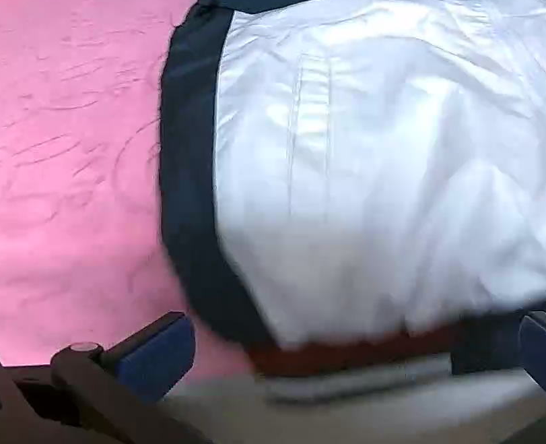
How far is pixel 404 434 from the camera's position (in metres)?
0.231

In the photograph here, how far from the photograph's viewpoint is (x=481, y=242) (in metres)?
0.198

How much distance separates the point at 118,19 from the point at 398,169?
33.9 centimetres

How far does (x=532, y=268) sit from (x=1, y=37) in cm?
53.9

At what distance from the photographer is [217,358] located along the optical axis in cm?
23.7

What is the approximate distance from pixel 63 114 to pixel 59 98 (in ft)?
0.096

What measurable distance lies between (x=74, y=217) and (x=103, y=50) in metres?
0.197

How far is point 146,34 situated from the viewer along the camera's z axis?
1.281 feet

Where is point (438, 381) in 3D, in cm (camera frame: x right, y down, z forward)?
(8.1, 8.1, 23.5)

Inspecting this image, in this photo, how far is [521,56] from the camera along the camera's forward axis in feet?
0.899

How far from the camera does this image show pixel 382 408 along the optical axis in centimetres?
23.7

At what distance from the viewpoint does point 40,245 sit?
0.240 metres

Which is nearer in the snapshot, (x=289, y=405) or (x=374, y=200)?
(x=374, y=200)

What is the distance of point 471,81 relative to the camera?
254 millimetres

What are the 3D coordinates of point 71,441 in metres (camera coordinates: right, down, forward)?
(-0.030, 0.032, 0.065)

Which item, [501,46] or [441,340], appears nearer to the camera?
[441,340]

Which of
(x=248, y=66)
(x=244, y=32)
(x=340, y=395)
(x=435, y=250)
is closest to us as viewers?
(x=435, y=250)

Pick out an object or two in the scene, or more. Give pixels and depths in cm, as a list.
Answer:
- pink blanket (25, 136): 30.6 cm
